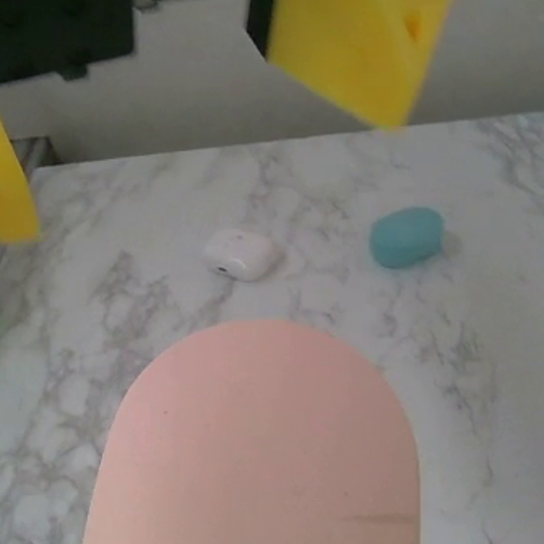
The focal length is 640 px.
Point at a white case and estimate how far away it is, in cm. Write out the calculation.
Pixel: (244, 254)
Endpoints: (208, 242), (273, 266)
Apparent size = √((273 - 208)² + (266 - 242)²) = 69 px
Actual size ≈ 5.5 cm
Depth = focal length × actual size / apparent size = 640 × 5.5 / 69 = 51.0 cm
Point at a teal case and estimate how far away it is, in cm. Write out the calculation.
Pixel: (408, 234)
Endpoints: (369, 248), (442, 227)
Apparent size = √((442 - 369)² + (248 - 227)²) = 76 px
Actual size ≈ 5.8 cm
Depth = focal length × actual size / apparent size = 640 × 5.8 / 76 = 48.8 cm
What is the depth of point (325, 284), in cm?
49.4
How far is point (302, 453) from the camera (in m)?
0.078
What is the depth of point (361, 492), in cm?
7.8
